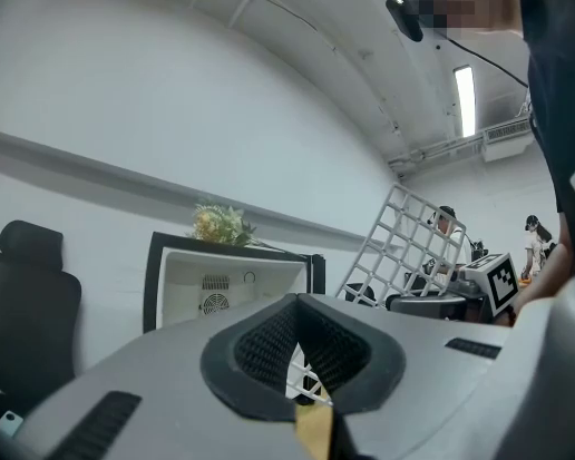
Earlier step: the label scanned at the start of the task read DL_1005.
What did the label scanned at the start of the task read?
The label read DL_1005.
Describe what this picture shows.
A dark gripper reaches over a grey surface towards an open white box with a dark rim and a plant on top, with a white grid rack, a black-and-white marker and people in the background.
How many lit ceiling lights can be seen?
One
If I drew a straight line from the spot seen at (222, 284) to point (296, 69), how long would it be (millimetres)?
2197
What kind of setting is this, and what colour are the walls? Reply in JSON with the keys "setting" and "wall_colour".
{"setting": "indoor room", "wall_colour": "white"}
